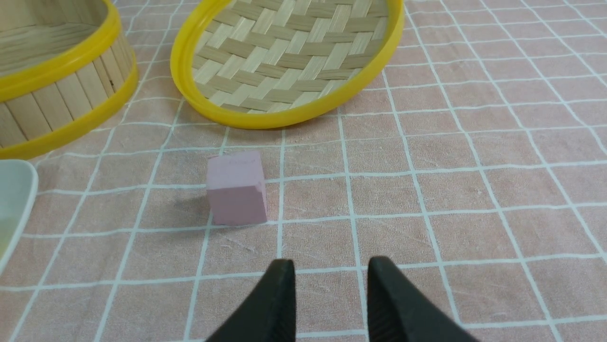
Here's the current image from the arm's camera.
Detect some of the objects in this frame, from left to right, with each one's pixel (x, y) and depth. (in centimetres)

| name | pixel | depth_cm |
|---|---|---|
| white bowl | [19, 179] | 29.7 |
| yellow rimmed woven basket | [67, 67] | 33.6 |
| pink cube | [236, 189] | 26.0 |
| yellow rimmed woven basket | [246, 64] | 41.3 |

